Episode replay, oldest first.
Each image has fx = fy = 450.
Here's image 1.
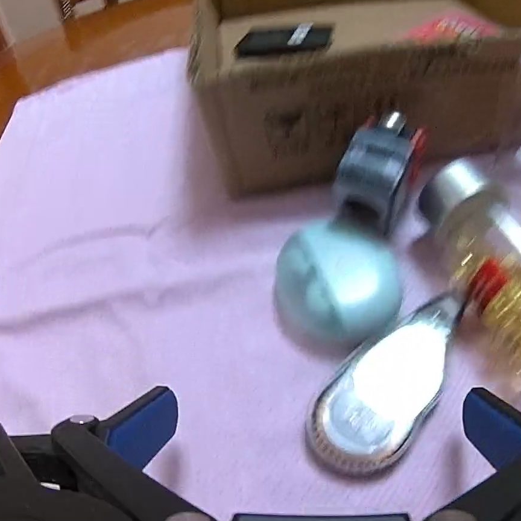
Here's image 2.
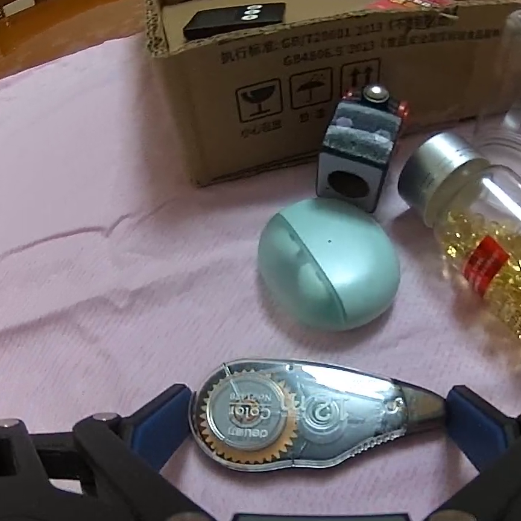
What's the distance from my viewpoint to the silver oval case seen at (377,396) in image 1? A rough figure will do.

Around 16 centimetres.

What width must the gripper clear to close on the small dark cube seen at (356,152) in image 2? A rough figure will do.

3 centimetres

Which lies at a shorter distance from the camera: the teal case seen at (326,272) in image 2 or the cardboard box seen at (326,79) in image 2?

Going with the teal case.

